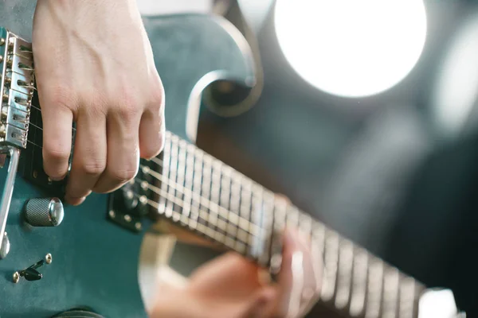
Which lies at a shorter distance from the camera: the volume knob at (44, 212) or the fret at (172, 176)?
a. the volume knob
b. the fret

a. the volume knob

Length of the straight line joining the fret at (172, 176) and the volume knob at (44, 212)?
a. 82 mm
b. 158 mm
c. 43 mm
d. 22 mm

b. 158 mm

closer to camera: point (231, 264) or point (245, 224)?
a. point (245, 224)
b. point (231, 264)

a. point (245, 224)

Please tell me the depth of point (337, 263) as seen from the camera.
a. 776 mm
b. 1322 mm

a. 776 mm

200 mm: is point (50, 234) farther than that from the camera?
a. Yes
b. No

a. Yes

